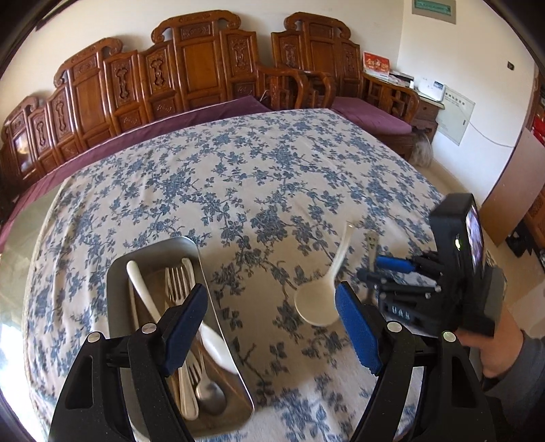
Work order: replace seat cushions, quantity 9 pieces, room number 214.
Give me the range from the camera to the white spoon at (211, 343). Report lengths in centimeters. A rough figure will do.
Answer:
18 cm
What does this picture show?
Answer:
Black grippers are over a patterned tablecloth with kitchen utensils on it, in a room with carved wooden furniture.
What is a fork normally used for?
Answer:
Picking up food to eat
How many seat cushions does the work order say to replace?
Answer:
The work order says to replace 9 pieces.
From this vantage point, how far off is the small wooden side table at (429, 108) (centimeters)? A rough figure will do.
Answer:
104 cm
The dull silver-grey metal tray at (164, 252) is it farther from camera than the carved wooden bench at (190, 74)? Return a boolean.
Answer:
false
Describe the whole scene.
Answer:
A table covered with a blue and white floral cloth holds a tray of utensils and a white spoon-like utensil lying on its own. Black gripper fingers reach in from the bottom and the right side. Carved wooden seating with purple cushions stands along the wall behind the table.
